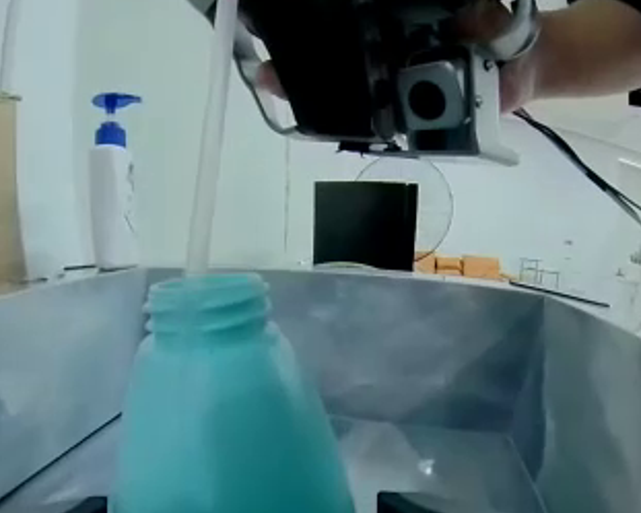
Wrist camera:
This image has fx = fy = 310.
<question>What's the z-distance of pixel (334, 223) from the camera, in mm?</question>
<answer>1348</answer>
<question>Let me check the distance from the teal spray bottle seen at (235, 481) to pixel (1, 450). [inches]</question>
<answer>8.3</answer>
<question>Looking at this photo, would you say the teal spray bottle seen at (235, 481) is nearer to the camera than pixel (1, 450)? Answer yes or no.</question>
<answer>yes</answer>
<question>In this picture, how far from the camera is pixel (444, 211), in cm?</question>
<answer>329.6</answer>
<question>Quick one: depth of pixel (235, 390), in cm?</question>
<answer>6.2</answer>
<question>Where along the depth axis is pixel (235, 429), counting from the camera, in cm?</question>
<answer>5.9</answer>
